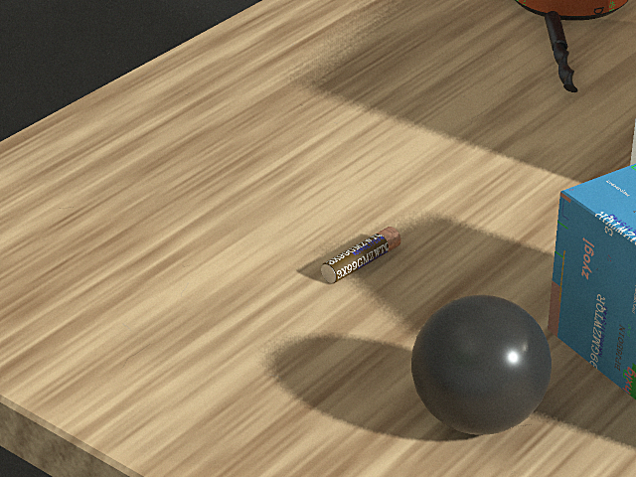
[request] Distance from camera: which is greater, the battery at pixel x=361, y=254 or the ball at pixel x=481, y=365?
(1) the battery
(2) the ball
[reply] 1
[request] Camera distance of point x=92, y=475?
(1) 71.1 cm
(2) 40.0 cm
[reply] 1
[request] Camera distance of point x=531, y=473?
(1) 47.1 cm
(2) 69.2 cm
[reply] 2
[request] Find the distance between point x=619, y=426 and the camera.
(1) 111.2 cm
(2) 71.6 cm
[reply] 2
